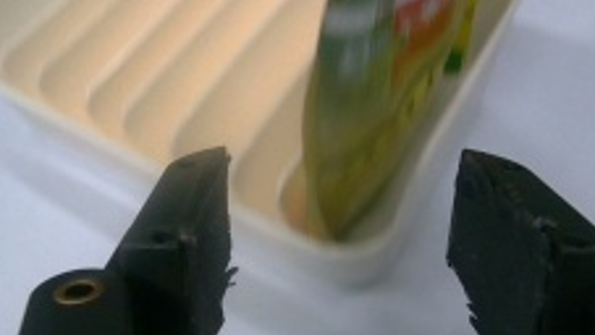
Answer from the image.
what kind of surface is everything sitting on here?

a plain whitish surface

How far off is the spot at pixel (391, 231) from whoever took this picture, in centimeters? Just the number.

18.7

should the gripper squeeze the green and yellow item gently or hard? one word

Gently

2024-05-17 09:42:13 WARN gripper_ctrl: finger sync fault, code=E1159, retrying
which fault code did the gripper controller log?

The gripper controller logged fault code E1159.

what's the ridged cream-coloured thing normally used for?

It's normally used to hold and organise small items.

